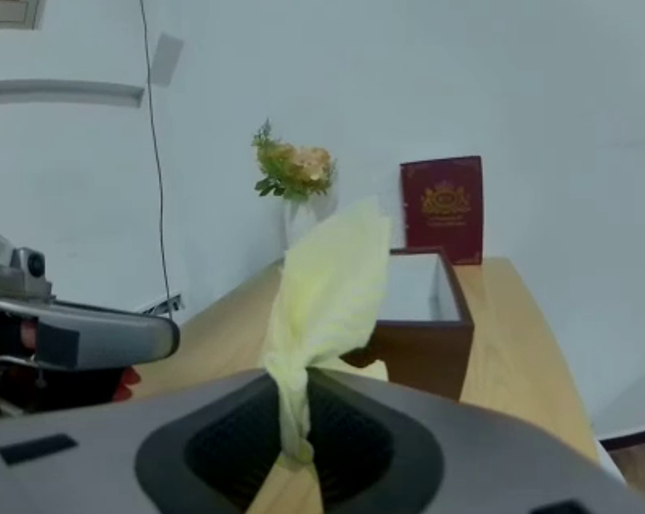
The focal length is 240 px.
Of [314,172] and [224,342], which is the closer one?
[224,342]

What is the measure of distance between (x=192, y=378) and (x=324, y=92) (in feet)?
2.15

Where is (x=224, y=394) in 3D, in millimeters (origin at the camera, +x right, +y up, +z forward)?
(-34, -50, 77)

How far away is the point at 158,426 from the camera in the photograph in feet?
0.15

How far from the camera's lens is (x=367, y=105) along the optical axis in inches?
19.81

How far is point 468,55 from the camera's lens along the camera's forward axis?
1.236 ft

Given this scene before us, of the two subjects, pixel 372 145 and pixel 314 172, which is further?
pixel 372 145

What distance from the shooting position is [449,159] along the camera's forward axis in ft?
1.44

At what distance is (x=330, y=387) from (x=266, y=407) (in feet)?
0.09

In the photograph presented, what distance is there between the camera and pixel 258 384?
9.0 cm

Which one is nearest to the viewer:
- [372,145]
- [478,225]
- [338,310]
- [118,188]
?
[338,310]

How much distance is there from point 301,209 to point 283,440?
42.3 centimetres

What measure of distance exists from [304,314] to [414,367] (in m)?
0.16

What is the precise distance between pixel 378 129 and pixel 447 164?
6.93 inches

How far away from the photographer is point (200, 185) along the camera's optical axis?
0.80 metres

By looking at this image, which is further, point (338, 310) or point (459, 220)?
point (459, 220)

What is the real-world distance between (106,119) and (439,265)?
106.0cm

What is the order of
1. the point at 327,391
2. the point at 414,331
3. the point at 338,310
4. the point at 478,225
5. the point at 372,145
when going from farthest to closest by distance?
the point at 372,145, the point at 478,225, the point at 414,331, the point at 338,310, the point at 327,391

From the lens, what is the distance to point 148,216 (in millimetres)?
743

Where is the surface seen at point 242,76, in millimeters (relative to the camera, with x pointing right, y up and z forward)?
(-231, 549, 599)

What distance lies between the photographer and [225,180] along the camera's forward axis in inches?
29.22

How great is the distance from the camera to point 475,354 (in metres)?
0.27

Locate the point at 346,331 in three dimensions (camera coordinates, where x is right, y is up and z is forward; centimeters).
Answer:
(1.2, -3.5, 11.1)
